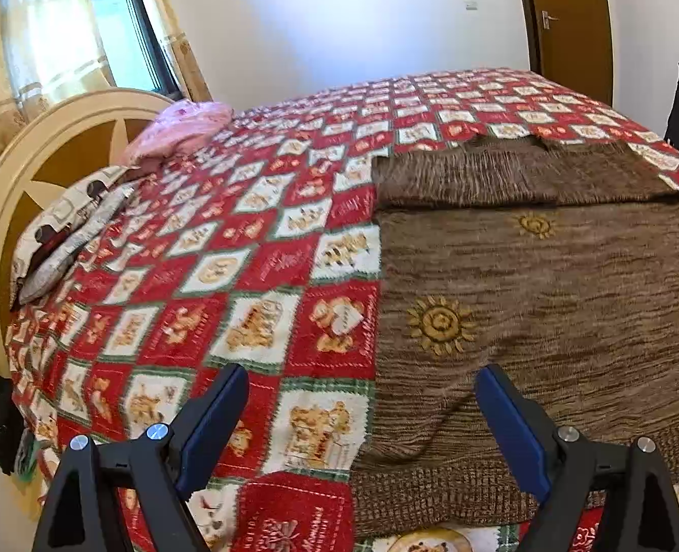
Question: i need the depth for point (502, 205)
1. 12.8 inches
2. 7.3 inches
Answer: 1. 12.8 inches

Question: Does point (590, 215) lie beyond 5.4 inches of the camera?
1. Yes
2. No
Answer: 1. Yes

Question: Please estimate how far point (247, 454) lies from point (305, 289).
1. 11.2 inches
2. 3.9 inches
3. 6.6 inches
Answer: 3. 6.6 inches

Question: Distance of point (247, 454) from camera < 3.9 inches?
1. Yes
2. No
Answer: 2. No

Question: Which has the larger depth value, point (305, 289) or point (224, 249)?
1. point (305, 289)
2. point (224, 249)
Answer: 2. point (224, 249)

Question: In terms of distance to the camera, which is greater: point (341, 366) or point (477, 203)?
1. point (341, 366)
2. point (477, 203)
Answer: 2. point (477, 203)

Question: What's the distance between point (224, 249) and point (477, 203)?
1. 50.2 inches
2. 7.0 inches
3. 26.0 inches
4. 13.4 inches
Answer: 4. 13.4 inches

Question: Point (502, 205) to point (341, 366), how far?
1. 10.2 inches
2. 21.2 inches
Answer: 1. 10.2 inches

